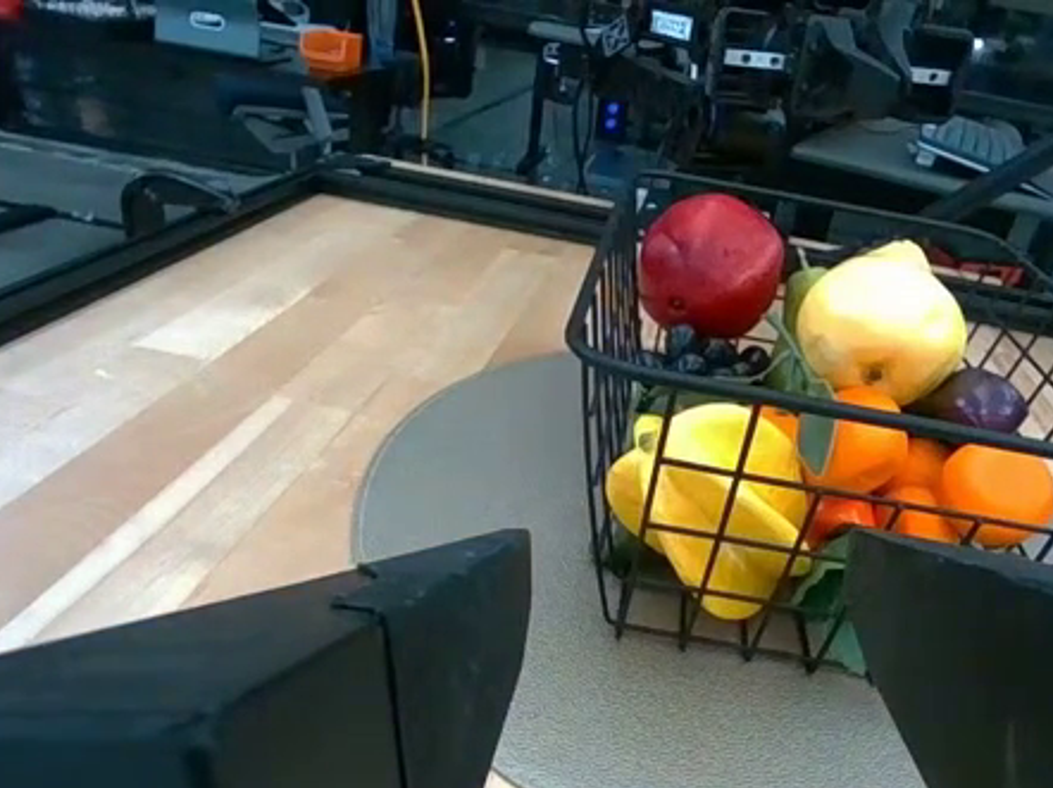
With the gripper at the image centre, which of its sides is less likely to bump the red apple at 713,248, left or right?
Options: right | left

left

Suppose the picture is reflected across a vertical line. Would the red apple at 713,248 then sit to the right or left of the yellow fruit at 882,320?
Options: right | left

right

